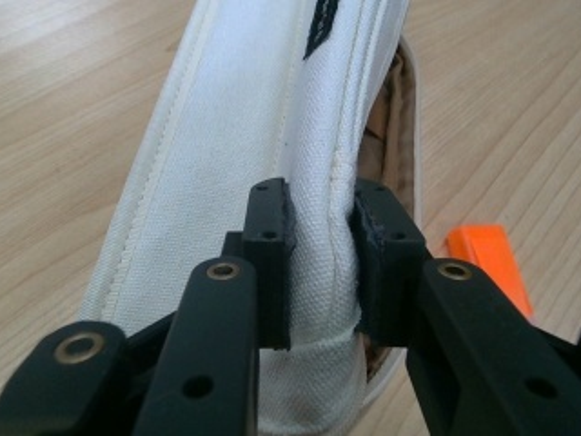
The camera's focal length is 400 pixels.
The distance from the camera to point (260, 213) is 92 millimeters.
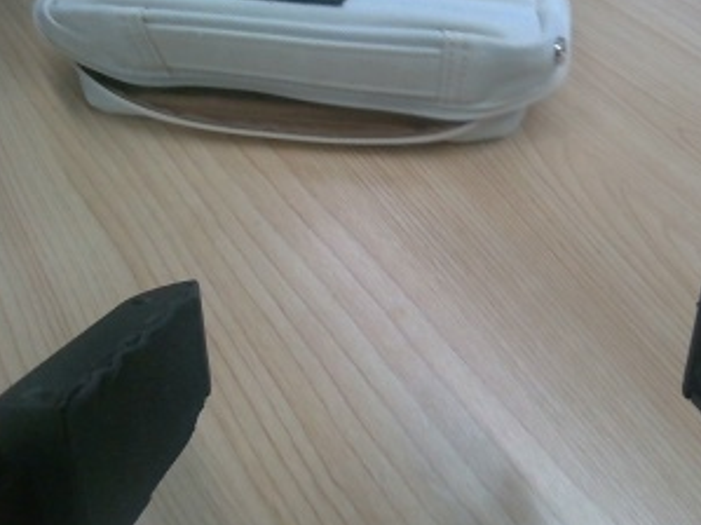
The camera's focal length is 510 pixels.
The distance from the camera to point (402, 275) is 188 millimeters.
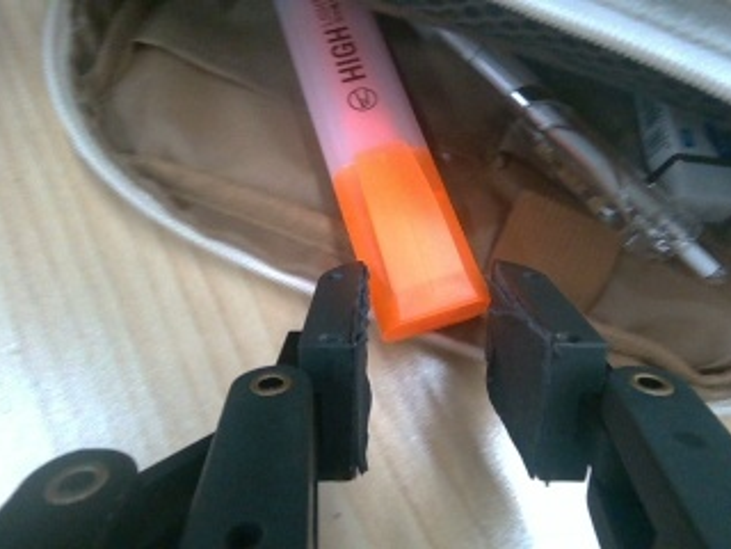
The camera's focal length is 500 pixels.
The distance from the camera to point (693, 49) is 66 millimeters.
